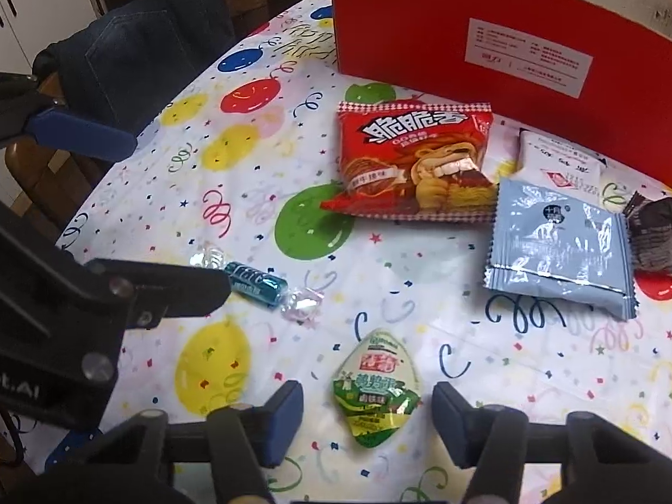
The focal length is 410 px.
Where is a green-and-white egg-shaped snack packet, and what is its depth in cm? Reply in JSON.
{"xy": [377, 387], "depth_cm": 15.7}
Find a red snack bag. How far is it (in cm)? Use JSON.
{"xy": [410, 160], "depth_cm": 19.4}
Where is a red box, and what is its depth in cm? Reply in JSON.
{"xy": [573, 47], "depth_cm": 18.7}
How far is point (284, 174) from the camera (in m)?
0.237
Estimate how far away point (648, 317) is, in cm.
18.4
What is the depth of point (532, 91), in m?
0.232
